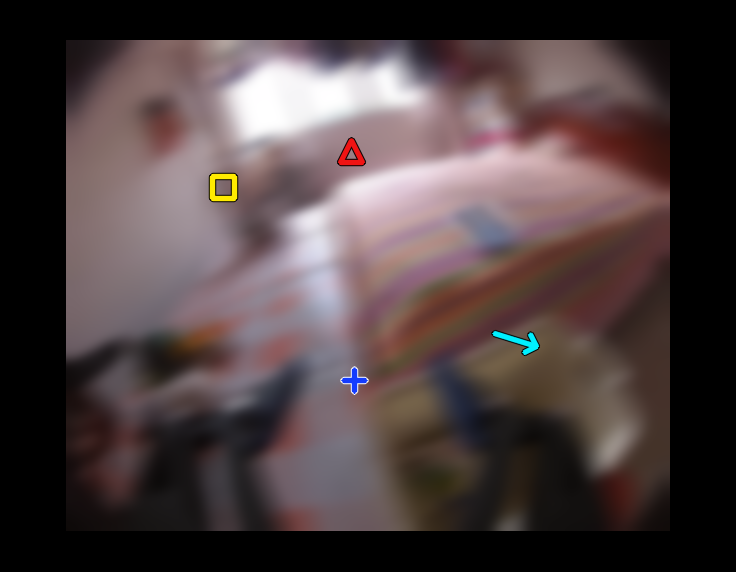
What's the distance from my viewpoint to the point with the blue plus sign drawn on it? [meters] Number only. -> 0.21
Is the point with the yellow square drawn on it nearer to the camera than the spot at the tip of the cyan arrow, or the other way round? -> spot at the tip of the cyan arrow
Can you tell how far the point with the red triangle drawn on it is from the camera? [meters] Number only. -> 2.26
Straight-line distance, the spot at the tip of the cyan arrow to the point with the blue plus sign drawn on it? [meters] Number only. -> 0.19
